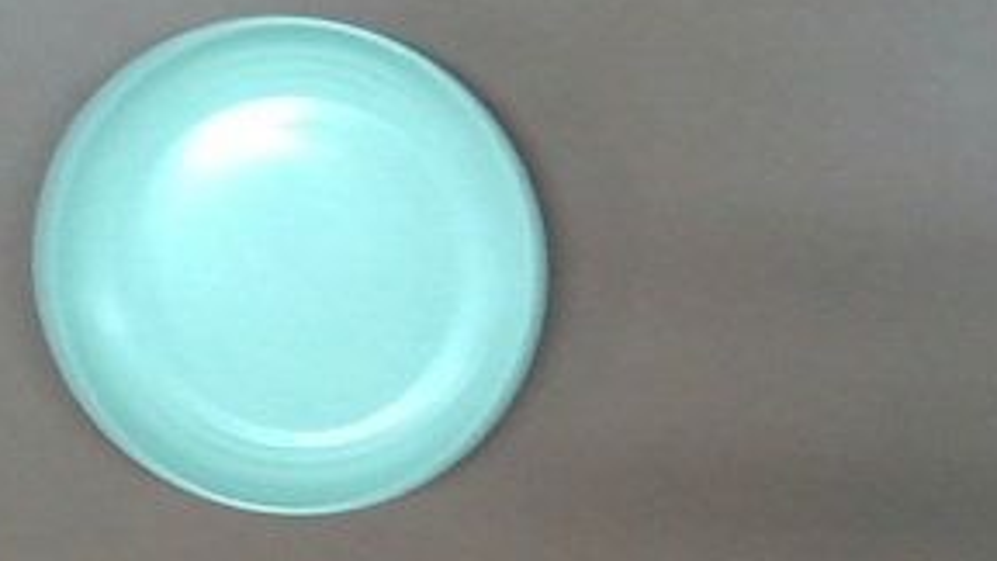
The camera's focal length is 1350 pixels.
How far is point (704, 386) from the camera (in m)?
0.576
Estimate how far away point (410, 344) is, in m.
0.563
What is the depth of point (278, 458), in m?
0.567
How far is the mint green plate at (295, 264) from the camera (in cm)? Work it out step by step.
True size: about 20.5 cm
Edges: (32, 266), (548, 266)
Size in the image = 548 - 32 = 516 px
Distance from the camera = focal length * true size / size in the image = 1350 * 20.5 / 516 = 53.6 cm
